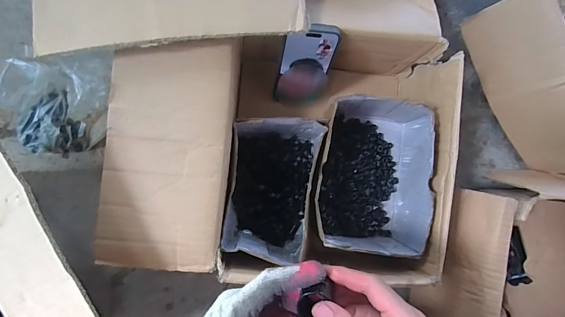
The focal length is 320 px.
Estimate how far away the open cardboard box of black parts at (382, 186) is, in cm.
47.6
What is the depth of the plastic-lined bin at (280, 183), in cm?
46.0
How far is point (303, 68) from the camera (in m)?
0.449
